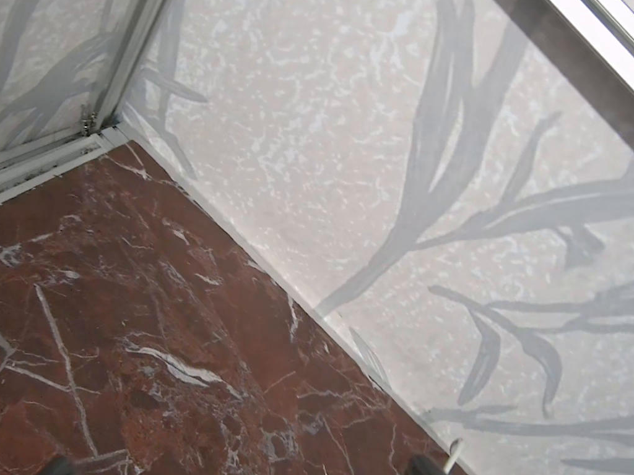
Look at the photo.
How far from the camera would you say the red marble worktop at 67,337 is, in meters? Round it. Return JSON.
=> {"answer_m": 0.32}
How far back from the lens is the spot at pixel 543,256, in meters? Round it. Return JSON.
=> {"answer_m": 0.49}
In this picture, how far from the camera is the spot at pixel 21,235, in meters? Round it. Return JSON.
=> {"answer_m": 0.33}
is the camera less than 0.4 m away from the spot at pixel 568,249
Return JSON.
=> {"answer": false}
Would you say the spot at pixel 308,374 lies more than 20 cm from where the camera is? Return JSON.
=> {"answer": true}
